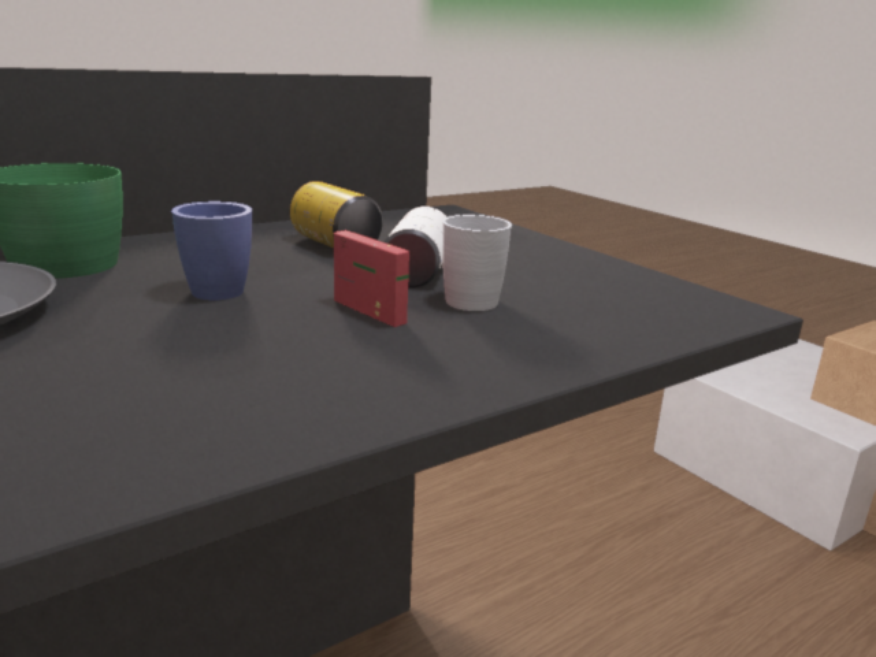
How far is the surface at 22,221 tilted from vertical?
6 deg
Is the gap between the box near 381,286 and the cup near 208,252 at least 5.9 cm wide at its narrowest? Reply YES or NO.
YES
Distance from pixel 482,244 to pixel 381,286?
10.7 cm
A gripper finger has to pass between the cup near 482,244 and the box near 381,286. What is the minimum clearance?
6.3 cm
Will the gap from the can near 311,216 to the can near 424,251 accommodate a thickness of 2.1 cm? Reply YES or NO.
YES
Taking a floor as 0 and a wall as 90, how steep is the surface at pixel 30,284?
33 deg
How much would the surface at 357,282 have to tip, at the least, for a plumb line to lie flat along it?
0 deg
